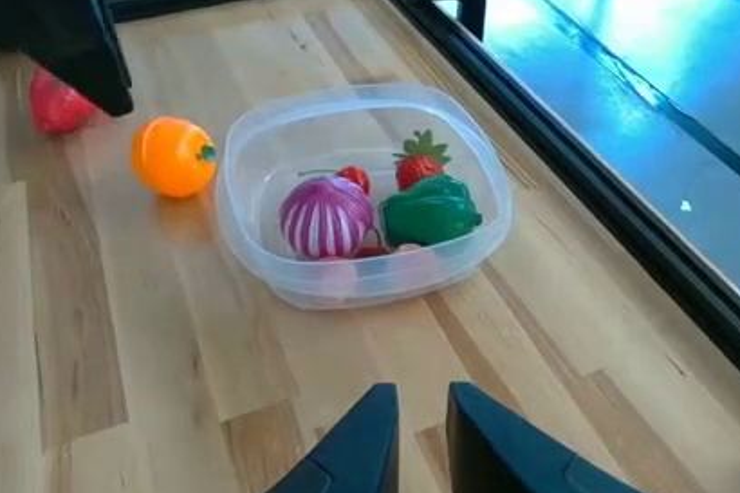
(1) Which way in the image would the orange toy fruit near (172, 152) need to slide to cover the magenta onion, left or right?
Options: left | right
Solution: right
(2) If the orange toy fruit near (172, 152) and the magenta onion exchange spots in this image, where does the magenta onion sit relative to the orange toy fruit near (172, 152), right or left?
Options: right | left
Solution: left
